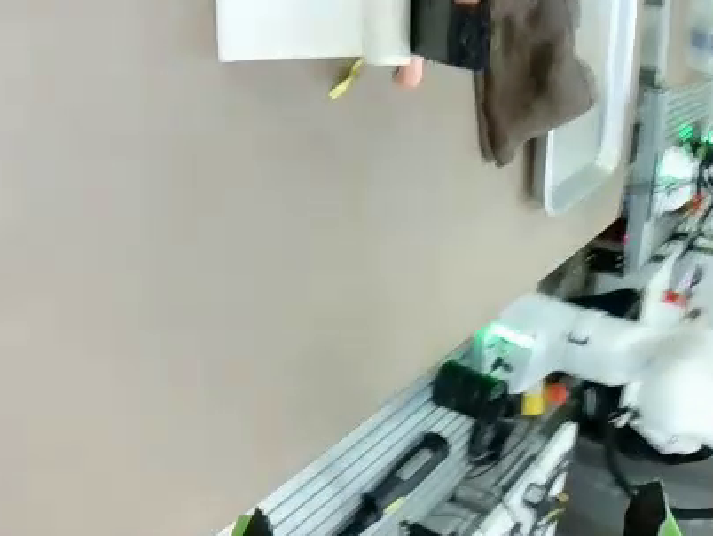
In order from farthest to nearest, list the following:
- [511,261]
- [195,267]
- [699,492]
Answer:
1. [699,492]
2. [511,261]
3. [195,267]

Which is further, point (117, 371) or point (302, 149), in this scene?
point (302, 149)

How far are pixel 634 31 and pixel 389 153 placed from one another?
575mm

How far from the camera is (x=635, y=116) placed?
6.166 ft

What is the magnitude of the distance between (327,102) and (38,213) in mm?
221

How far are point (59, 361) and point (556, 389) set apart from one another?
105.7 centimetres

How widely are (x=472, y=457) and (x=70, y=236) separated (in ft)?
3.198

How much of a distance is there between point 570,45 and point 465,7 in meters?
0.412

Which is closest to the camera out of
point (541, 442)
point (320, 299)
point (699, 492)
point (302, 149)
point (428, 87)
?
point (302, 149)

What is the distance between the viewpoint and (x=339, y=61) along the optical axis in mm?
443

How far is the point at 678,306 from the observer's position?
2266 mm

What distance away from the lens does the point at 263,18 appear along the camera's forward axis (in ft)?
1.152

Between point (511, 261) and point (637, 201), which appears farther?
point (637, 201)

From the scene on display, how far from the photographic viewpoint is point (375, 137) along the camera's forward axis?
498mm

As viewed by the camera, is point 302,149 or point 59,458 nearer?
point 59,458

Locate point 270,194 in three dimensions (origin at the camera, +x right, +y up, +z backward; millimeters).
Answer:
(-58, 49, -427)

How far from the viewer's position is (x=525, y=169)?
2.391 ft

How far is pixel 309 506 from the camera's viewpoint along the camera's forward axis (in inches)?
31.37

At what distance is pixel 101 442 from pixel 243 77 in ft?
0.782

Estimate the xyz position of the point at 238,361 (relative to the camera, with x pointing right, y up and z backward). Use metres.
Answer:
(-0.082, -0.064, -0.440)

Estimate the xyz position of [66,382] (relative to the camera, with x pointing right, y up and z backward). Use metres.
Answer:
(-0.164, -0.062, -0.334)

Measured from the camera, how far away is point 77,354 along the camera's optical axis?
1.103ft

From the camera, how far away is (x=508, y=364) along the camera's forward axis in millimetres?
1078
